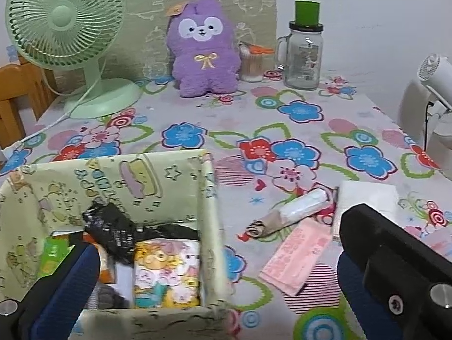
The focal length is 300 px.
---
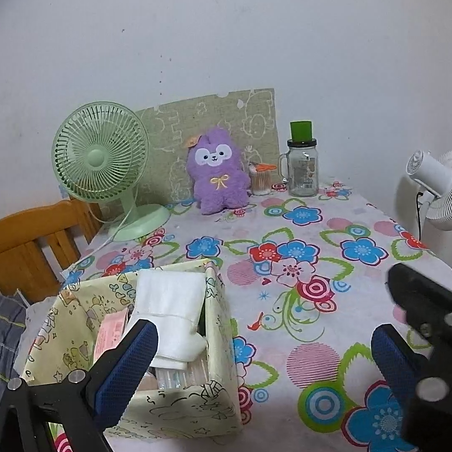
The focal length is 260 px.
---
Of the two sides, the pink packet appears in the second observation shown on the left.
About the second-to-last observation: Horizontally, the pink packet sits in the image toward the right.
